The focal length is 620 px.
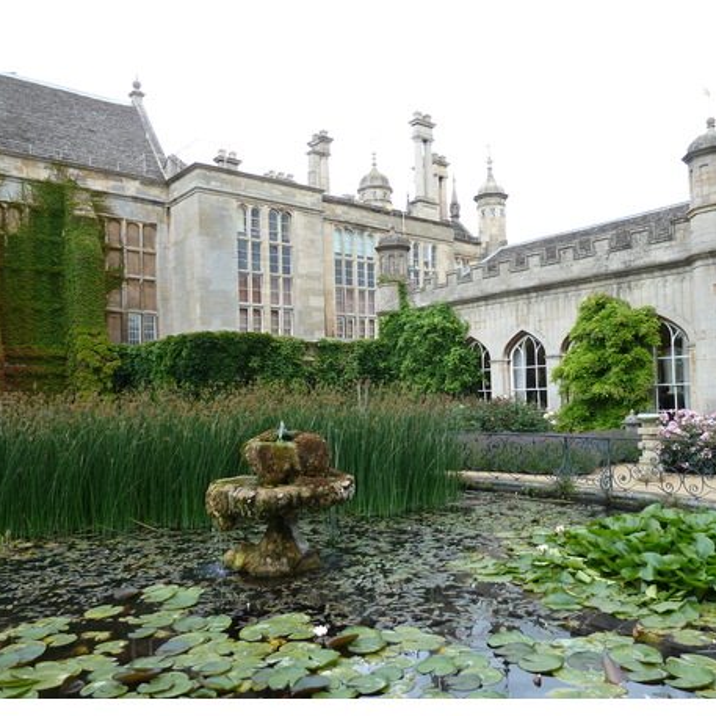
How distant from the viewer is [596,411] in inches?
494

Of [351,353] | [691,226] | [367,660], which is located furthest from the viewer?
[351,353]

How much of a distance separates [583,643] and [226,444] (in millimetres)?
3801

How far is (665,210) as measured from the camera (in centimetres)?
1572

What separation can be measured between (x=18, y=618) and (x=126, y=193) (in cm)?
1873

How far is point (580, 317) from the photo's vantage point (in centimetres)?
1316

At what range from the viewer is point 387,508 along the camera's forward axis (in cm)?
612

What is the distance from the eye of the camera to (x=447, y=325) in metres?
16.3

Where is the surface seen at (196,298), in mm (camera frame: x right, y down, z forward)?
(-5031, -1850, 19753)

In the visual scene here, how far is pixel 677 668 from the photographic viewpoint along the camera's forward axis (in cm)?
249

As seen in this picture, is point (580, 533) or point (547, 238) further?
point (547, 238)

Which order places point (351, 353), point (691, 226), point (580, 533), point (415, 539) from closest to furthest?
point (580, 533)
point (415, 539)
point (691, 226)
point (351, 353)

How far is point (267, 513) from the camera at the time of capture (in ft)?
13.6

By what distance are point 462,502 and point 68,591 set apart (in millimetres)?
4230

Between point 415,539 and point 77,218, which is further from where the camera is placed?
point 77,218

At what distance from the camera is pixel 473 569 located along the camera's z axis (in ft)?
13.8

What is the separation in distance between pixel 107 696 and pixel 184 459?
3.35m

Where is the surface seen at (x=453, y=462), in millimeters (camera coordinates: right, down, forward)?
(1071, 1174, 6831)

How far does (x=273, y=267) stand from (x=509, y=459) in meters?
14.7

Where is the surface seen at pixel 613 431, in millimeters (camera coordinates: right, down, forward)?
(4517, 1300, 10686)

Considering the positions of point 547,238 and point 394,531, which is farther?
point 547,238

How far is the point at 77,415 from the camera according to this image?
5964mm

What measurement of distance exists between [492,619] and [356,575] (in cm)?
119
